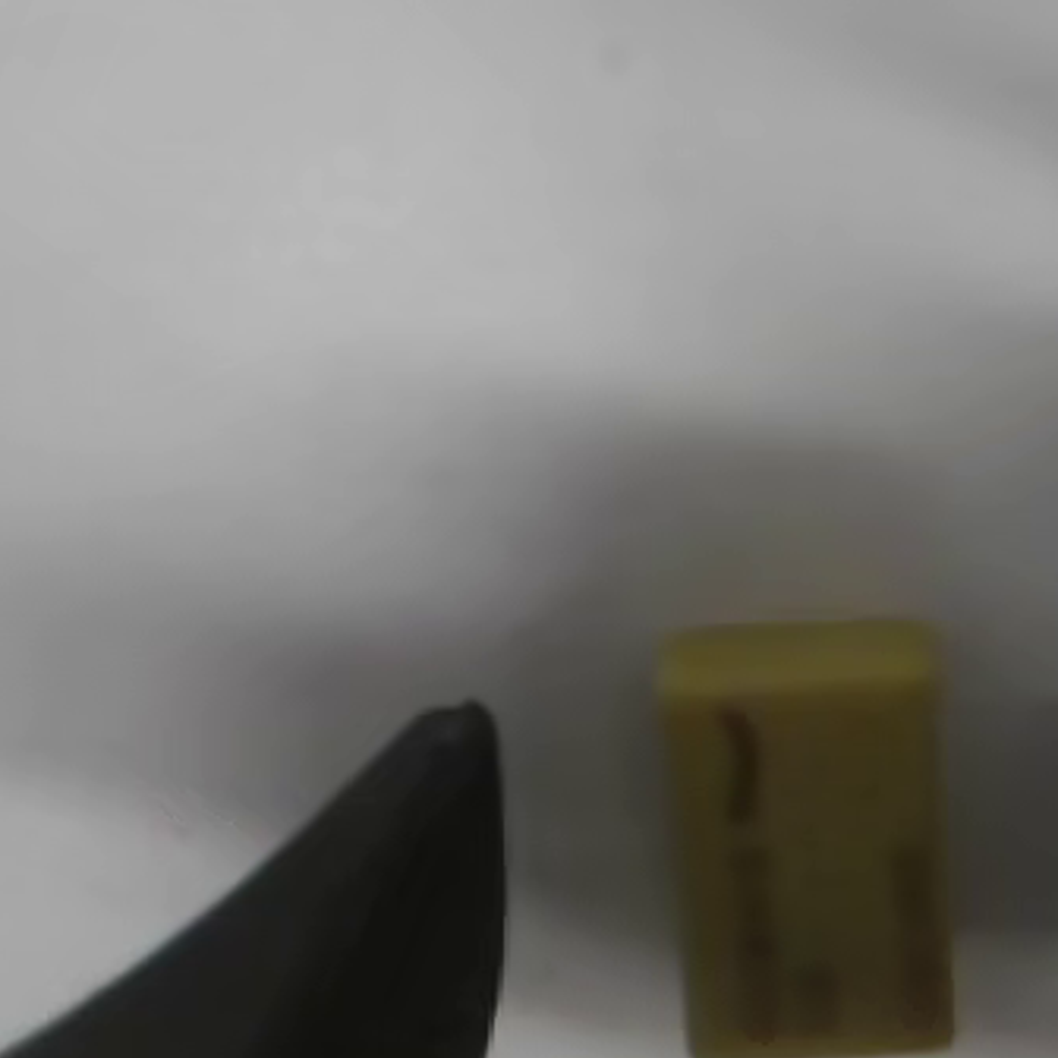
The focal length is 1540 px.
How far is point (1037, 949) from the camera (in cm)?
12.9
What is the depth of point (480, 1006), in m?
0.11
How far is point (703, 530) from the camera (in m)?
0.12
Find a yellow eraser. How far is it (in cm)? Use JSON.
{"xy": [804, 842], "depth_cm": 11.7}
